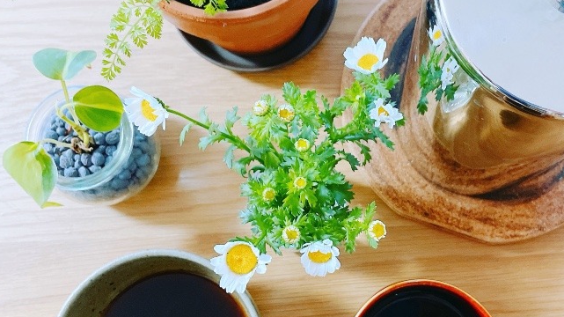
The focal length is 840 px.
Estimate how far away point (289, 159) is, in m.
0.34
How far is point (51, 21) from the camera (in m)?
0.43
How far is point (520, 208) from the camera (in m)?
0.40
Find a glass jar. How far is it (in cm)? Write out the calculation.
Location: (114, 165)
Endpoints: (30, 121), (148, 181)
Apparent size = sqrt((148 - 30)^2 + (181 - 121)^2) = 132 px
Actual size ≈ 6.2 cm
Distance = focal length * actual size / apparent size = 840 * 6.2 / 132 = 39.5 cm
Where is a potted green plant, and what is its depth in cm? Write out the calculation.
Location: (298, 167)
Endpoints: (224, 286), (380, 40)
Apparent size = sqrt((380 - 224)^2 + (286 - 40)^2) = 291 px
Actual size ≈ 11.6 cm
Distance = focal length * actual size / apparent size = 840 * 11.6 / 291 = 33.5 cm
